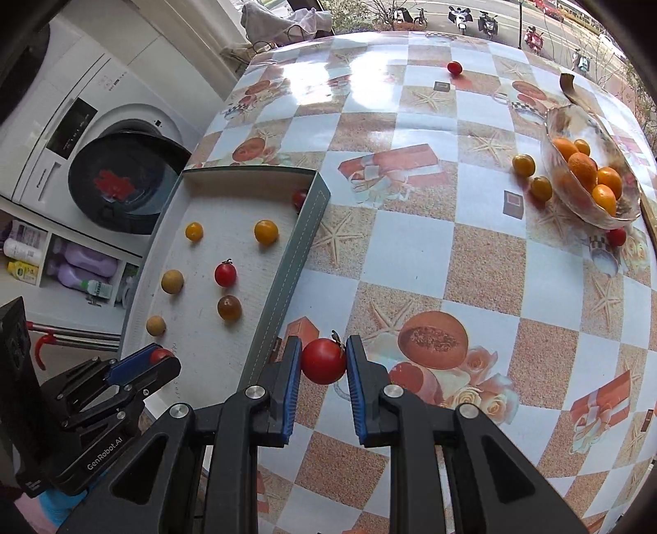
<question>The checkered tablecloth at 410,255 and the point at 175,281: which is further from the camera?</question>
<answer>The point at 175,281</answer>
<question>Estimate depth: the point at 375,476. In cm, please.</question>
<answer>Approximately 15.3 centimeters</answer>
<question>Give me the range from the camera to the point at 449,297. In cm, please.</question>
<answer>Approximately 17.1 centimeters</answer>
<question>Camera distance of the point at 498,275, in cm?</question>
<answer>Approximately 15.9 centimeters</answer>
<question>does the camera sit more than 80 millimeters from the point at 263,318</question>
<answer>Yep</answer>
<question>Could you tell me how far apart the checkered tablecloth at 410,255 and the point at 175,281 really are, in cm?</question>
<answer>Approximately 24.2 centimeters</answer>
